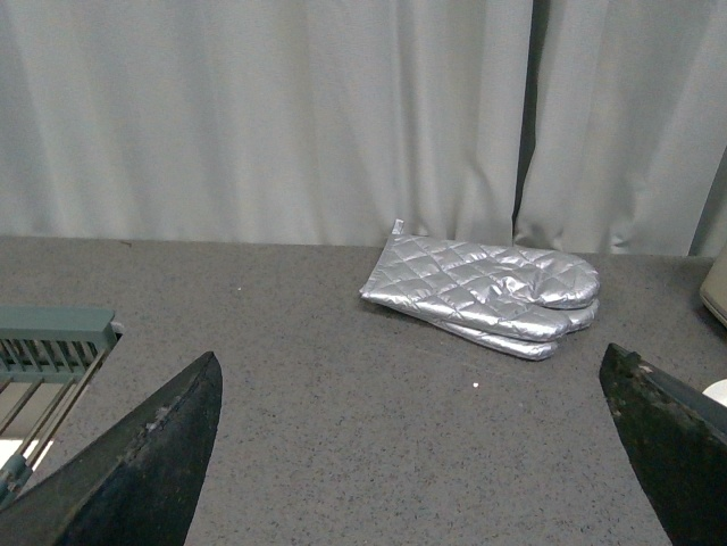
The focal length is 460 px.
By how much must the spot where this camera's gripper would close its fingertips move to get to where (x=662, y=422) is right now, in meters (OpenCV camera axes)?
(0.043, 0.007, -0.022)

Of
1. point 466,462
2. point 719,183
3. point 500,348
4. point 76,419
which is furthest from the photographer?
point 719,183

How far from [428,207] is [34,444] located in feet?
1.693

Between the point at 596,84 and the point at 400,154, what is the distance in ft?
0.814

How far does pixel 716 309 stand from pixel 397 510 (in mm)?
445

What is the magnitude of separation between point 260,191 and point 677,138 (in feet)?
1.778

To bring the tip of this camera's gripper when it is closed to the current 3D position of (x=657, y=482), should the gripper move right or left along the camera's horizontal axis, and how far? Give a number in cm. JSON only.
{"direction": "right", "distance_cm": 4.4}

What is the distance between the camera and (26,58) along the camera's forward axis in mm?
536

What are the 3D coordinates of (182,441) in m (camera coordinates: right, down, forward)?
(-0.032, 0.029, 0.080)

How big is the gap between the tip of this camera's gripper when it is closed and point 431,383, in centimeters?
36.1

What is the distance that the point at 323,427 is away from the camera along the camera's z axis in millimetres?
402

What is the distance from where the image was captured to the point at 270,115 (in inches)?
22.21

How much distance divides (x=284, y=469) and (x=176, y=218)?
1.388 ft

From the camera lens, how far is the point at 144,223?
0.654m

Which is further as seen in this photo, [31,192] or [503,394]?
[31,192]

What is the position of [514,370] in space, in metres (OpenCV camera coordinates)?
(0.156, 0.093, 0.468)

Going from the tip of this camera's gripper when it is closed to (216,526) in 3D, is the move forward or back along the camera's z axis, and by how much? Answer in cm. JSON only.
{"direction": "forward", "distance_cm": 22.6}

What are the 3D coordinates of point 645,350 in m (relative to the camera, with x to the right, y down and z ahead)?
(0.313, 0.079, 0.499)

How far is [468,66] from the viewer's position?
530 millimetres

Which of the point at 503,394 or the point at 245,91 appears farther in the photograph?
the point at 245,91

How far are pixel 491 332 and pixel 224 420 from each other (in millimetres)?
282

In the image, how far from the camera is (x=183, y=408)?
80mm

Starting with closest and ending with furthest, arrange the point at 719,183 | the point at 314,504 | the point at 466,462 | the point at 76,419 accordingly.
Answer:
1. the point at 314,504
2. the point at 466,462
3. the point at 76,419
4. the point at 719,183

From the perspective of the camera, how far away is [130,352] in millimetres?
477

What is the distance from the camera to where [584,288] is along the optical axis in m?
0.514

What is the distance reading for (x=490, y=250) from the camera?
0.584 meters

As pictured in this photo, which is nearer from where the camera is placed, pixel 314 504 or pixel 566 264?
pixel 314 504
